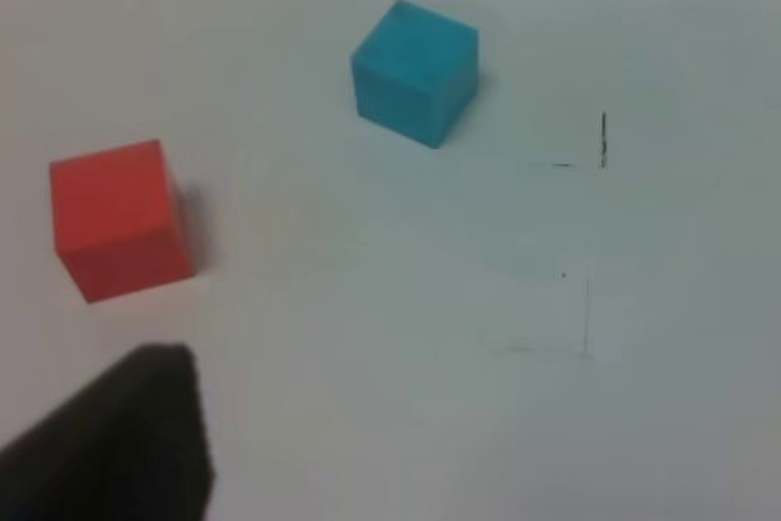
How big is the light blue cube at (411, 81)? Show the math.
Real size ≈ 5.4 cm
Endpoints: (391, 128), (442, 15)
Apparent size = sqrt((442 - 391)^2 + (128 - 15)^2) = 124 px
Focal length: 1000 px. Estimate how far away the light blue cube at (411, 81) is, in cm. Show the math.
Distance = focal length * real size / apparent size = 1000 * 5.4 / 124 = 43.5 cm
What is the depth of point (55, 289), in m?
0.391
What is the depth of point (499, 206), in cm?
42.2
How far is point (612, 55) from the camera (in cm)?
47.9
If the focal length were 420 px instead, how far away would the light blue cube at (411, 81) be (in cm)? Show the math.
Distance = focal length * real size / apparent size = 420 * 5.4 / 124 = 18.3 cm
